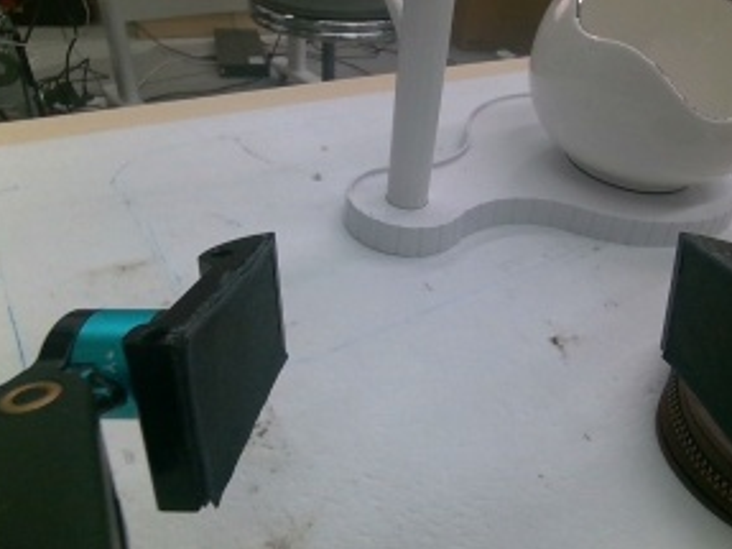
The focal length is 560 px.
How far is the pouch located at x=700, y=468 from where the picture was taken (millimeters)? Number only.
162
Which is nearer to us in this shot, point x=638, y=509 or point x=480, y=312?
point x=638, y=509
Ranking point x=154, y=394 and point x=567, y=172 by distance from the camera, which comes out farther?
point x=567, y=172
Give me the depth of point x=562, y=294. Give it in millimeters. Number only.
238
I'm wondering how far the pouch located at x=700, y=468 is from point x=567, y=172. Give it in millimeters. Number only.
181
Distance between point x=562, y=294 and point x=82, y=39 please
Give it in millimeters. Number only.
2105
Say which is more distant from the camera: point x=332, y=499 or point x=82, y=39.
point x=82, y=39
